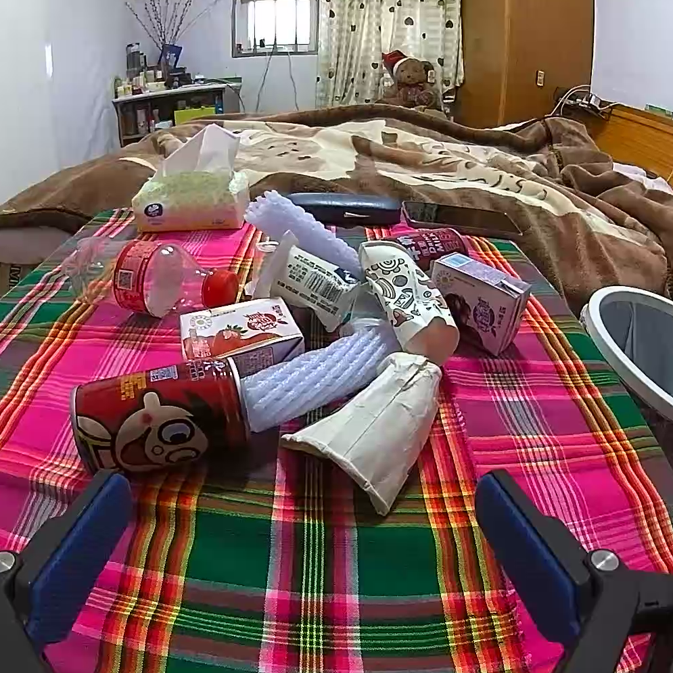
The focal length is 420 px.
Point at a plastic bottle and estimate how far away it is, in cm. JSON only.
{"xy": [157, 279], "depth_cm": 29.9}
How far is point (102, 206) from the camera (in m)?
0.637
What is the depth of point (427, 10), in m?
1.892
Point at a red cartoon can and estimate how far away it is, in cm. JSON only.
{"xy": [180, 413], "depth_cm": 18.6}
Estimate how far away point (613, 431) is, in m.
0.223
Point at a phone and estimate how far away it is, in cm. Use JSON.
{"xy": [473, 220], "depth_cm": 49.9}
